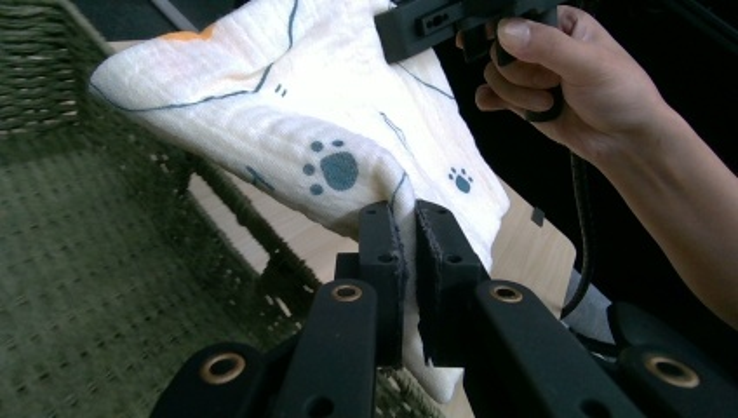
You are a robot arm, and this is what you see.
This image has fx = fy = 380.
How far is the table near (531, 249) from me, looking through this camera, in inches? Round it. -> The camera is 22 in from the table near (531, 249).
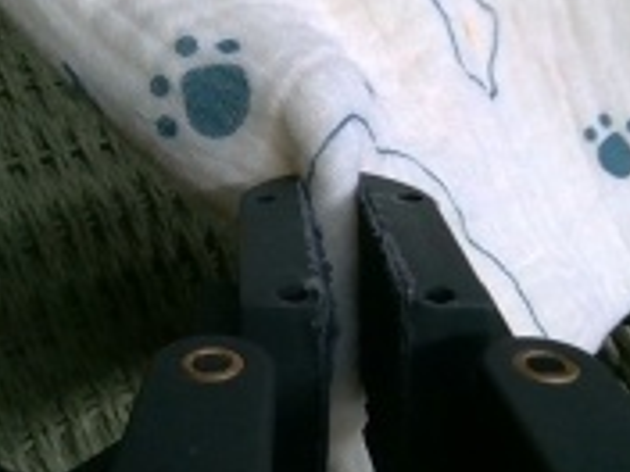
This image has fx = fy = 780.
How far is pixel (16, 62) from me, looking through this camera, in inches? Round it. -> The camera is 10 in from pixel (16, 62).
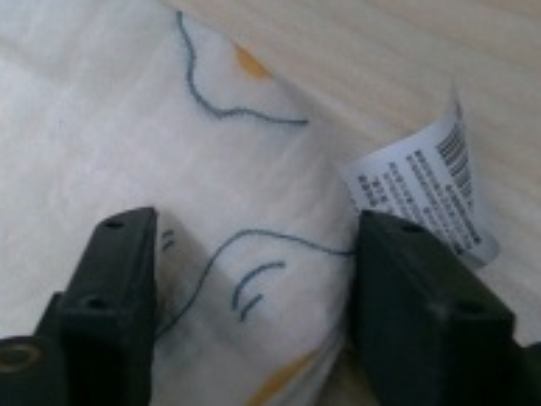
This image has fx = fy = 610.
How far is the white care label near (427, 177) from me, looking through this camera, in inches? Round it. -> The camera is 5 in from the white care label near (427, 177).
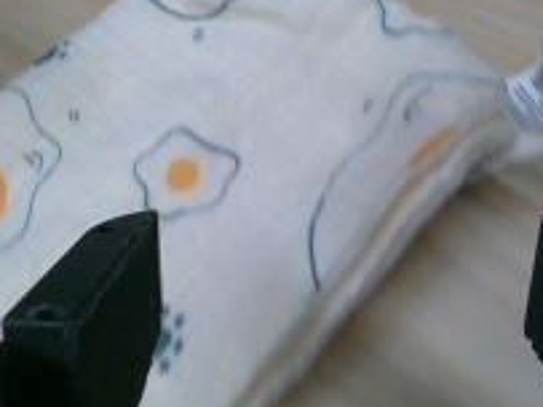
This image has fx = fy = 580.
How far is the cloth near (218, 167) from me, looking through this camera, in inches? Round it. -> The camera is 7 in from the cloth near (218, 167).
